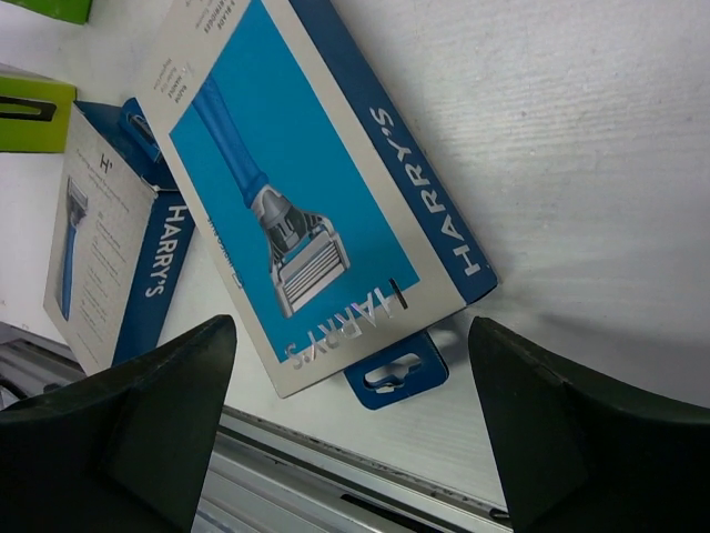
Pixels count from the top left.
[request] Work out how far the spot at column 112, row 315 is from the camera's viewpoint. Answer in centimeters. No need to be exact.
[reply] 30 centimeters
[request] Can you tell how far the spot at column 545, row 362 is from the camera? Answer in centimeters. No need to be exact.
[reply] 10 centimeters
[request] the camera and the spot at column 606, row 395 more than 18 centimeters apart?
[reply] nope
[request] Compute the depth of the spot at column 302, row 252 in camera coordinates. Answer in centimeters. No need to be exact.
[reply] 18 centimeters
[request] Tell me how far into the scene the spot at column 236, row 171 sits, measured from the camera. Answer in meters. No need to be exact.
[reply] 0.20 meters
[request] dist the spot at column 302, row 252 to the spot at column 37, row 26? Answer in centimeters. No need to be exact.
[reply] 37 centimeters
